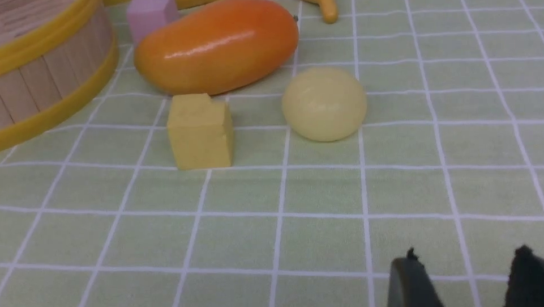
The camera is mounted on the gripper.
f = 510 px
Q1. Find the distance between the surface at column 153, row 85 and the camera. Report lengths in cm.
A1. The depth is 38.3 cm.

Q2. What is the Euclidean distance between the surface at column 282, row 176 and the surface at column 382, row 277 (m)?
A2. It's about 0.092 m.

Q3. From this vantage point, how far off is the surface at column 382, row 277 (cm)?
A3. That's 25.7 cm.

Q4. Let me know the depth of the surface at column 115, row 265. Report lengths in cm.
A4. 27.9 cm, roughly.

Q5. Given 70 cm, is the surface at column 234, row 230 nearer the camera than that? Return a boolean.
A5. true

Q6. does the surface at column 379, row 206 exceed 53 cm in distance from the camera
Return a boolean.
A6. false

